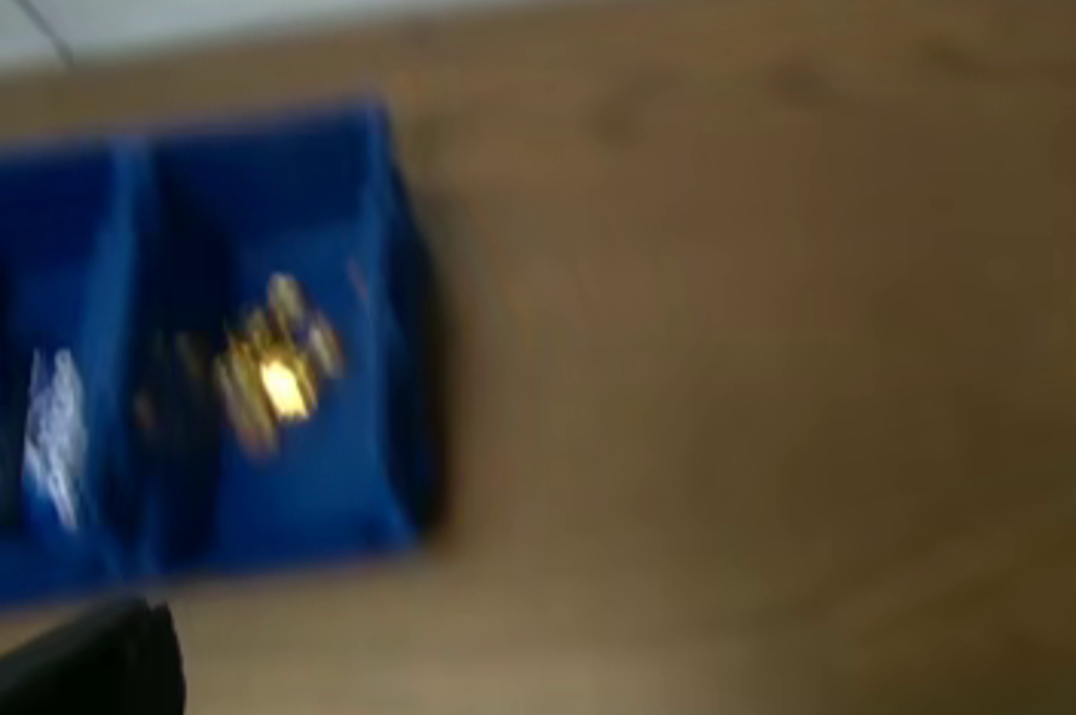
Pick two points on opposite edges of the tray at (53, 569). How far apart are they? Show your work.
True size ≈ 17.1 cm
Edges: (20, 147), (74, 593)
Size in pixels = √((74 - 20)² + (593 - 147)²) = 449 px
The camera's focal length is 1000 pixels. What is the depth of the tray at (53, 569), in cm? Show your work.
Distance = focal length · true size / size in pixels = 1000 · 17.1 / 449 = 38.1 cm
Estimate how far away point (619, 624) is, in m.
0.367
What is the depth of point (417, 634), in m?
0.369
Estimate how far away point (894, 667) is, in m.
0.355
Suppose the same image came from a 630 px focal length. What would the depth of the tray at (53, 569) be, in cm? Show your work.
Distance = focal length · true size / size in pixels = 630 · 17.1 / 449 = 24.0 cm
